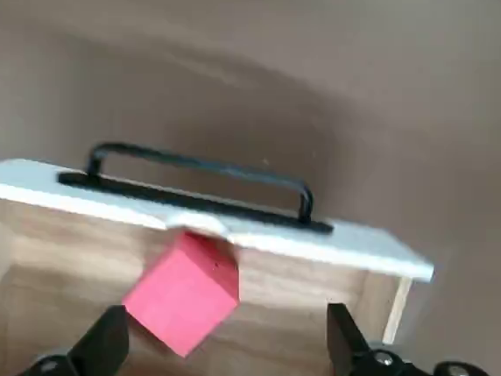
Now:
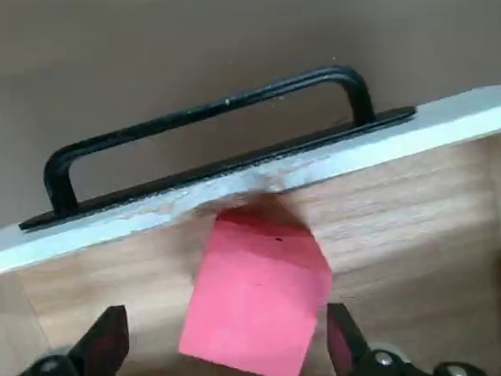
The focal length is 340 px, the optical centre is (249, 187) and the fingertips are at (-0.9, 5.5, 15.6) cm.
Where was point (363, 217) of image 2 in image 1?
[276, 275]
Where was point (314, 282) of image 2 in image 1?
[225, 301]
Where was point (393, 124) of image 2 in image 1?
[318, 233]
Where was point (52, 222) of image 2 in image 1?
[80, 185]
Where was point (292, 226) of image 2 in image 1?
[228, 259]
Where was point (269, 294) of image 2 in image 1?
[195, 297]
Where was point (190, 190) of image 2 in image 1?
[182, 213]
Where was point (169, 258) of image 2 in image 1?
[137, 241]
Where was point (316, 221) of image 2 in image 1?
[244, 263]
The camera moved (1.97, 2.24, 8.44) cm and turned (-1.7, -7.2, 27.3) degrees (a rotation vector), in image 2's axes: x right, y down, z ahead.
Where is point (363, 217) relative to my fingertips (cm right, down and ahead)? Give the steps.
Match in image 1: (276, 275)
Lens distortion: small
Without the rotation = (276, 275) rotated by (1.7, 7.2, -27.3) degrees = (354, 234)
Disparity in y = 234 − 217 = 17 px
Pixels from centre = 234 − 187 = 47 px
Depth = (focal length × move down − pixels from centre × move ahead) / disparity = (340 × 2.24 − 47 × 8.44) / 17 = (761.6 − 396.68) / 17 = 364.92 / 17 = 21.5 cm
Right of the camera = (x − centre x) × depth / focal length = (363 − 249) × 21.5 / 340 = 7.2 cm
Down from the camera = (y − centre y) × depth / focal length = (217 − 187) × 21.5 / 340 = 1.9 cm
Offset = (right, down, depth) − fingertips = (7.2, 1.9, 21.5) − (-0.9, 5.5, 15.6) = (8.1, -3.6, 5.9) cm
Between the fingers? no
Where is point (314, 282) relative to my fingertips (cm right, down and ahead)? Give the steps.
Match in image 1: (225, 301)
Lens distortion: small
Without the rotation = (225, 301) rotated by (1.7, 7.2, -27.3) degrees = (319, 279)
Disparity in x = 319 − 314 = 5 px, too small to triangulate
Depth by eye ≈ 15.0 cm
Right of the camera = (x − centre x) × depth / focal length = (314 − 249) × 15.0 / 340 = 2.9 cm
Down from the camera = (y − centre y) × depth / focal length = (282 − 187) × 15.0 / 340 = 4.2 cm
Offset = (right, down, depth) − fingertips = (2.9, 4.2, 15.0) − (-0.9, 5.5, 15.6) = (3.8, -1.3, -0.6) cm
Between the fingers? maybe
